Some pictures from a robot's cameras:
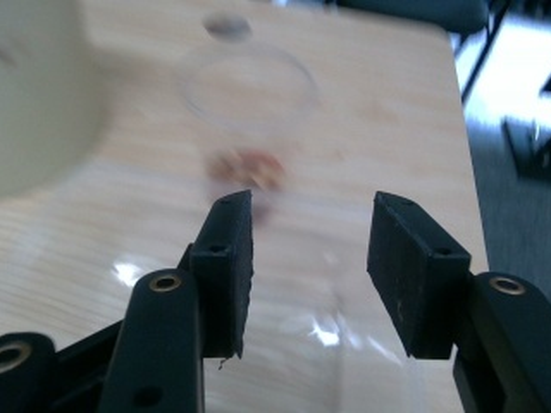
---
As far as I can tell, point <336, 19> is 17.2 inches from the camera.
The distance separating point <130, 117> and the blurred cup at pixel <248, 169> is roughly 5.4 inches.
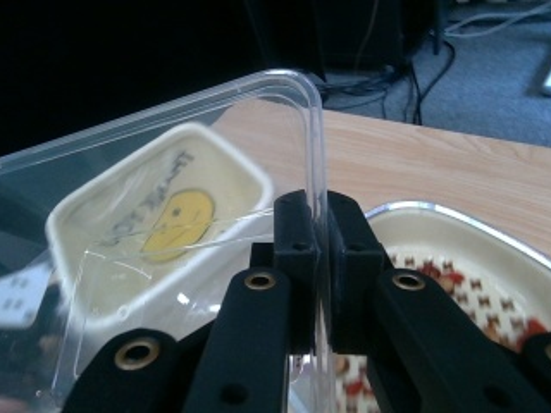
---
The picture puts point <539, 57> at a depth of 55.8 inches.
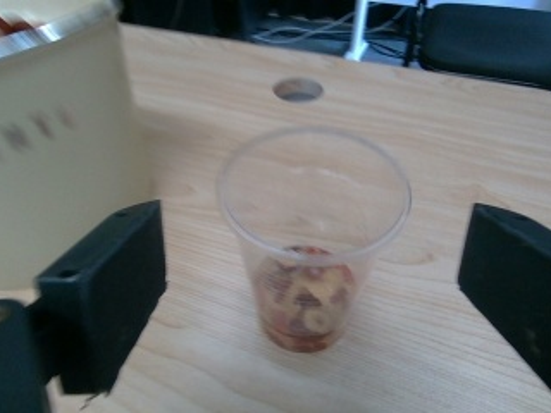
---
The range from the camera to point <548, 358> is 2.8 inches.
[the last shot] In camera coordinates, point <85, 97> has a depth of 6.8 inches.
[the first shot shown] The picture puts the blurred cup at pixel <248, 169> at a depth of 9.0 inches.
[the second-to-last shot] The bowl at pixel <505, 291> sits 8.2 inches from the camera.
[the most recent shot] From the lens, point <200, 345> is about 7.6 inches away.
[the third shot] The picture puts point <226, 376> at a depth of 7.1 inches.
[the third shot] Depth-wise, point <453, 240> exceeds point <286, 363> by 2.1 inches.
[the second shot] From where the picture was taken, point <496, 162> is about 15.8 inches away.
